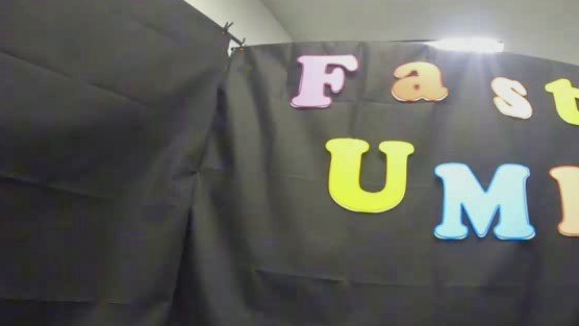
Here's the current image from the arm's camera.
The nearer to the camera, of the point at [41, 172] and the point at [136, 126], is the point at [41, 172].
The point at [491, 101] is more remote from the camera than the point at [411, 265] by 9.4 inches.
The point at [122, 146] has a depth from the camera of 41.7 inches.
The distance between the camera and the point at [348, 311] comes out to 38.5 inches.
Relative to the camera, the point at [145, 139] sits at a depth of 45.3 inches.
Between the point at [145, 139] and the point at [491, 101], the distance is 55.3 inches.
